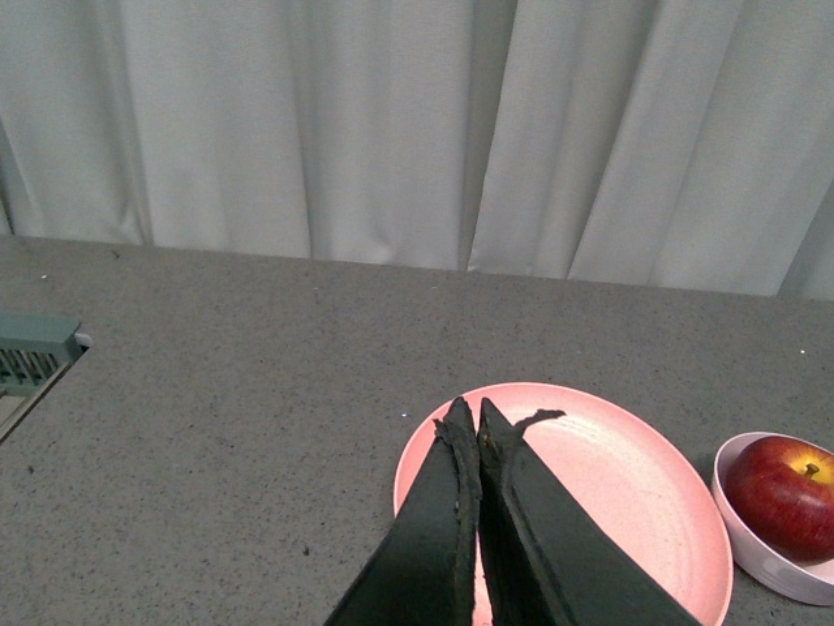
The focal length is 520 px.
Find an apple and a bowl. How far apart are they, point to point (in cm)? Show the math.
Apple: pixel (779, 479), depth ≈ 33.9 cm
Bowl: pixel (805, 583), depth ≈ 32.4 cm
Offset across the image ≈ 6.1 cm
Depth offset = 33.9 − 32.4 = 1.5 cm
Distance = √(offset across the image² + depth offset²) = √(6.1² + 1.5²) = 6.3 cm
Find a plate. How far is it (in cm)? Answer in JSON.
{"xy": [632, 481], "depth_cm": 40.2}
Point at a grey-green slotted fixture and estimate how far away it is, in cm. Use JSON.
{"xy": [39, 344], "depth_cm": 51.9}
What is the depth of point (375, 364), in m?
0.511
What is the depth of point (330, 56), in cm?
53.2
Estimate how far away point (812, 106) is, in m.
0.521
